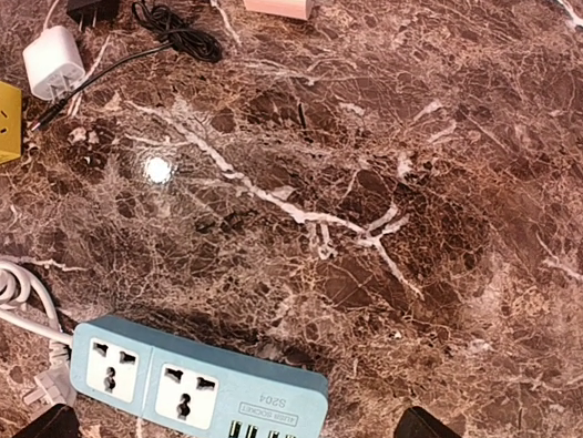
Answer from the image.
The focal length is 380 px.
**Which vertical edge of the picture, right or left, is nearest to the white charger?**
left

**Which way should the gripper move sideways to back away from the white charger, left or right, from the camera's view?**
right

